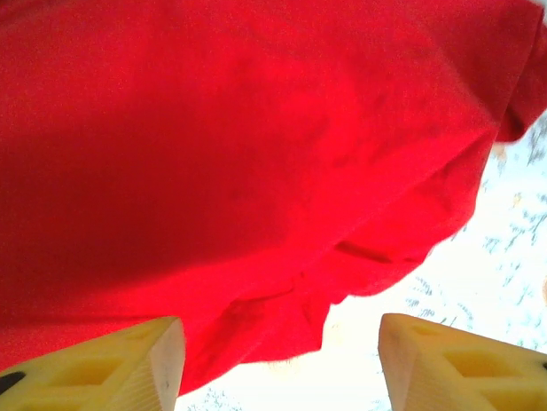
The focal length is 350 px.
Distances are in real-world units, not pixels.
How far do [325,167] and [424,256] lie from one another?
11.9 centimetres

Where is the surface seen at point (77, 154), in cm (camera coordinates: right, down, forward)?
(-9.0, -2.4, 15.8)

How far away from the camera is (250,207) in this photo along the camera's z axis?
0.17 meters

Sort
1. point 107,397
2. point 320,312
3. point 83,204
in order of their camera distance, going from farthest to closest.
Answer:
1. point 320,312
2. point 83,204
3. point 107,397

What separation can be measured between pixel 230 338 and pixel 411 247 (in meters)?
0.13

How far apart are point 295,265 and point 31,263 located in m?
0.12

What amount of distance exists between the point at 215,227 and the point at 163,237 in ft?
0.08

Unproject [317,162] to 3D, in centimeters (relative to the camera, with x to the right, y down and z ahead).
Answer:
(2.1, -2.1, 16.7)

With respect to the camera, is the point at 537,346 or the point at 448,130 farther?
the point at 537,346

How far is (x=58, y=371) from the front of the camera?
0.07m

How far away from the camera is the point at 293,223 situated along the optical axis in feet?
0.55

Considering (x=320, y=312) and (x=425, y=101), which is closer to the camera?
(x=425, y=101)

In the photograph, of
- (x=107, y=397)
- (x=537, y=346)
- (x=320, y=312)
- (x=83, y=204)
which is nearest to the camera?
(x=107, y=397)

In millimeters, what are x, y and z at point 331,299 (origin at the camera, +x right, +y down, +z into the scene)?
(38, 61, 225)

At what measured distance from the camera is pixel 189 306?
6.88 inches

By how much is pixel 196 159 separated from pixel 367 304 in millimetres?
161

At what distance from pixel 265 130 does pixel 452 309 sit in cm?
21.1

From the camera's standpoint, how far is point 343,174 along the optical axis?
167mm

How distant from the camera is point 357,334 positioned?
24.2cm

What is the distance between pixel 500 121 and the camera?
0.27 metres

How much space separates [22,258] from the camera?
153 millimetres

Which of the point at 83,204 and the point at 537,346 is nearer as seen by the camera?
the point at 83,204

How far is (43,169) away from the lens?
155mm
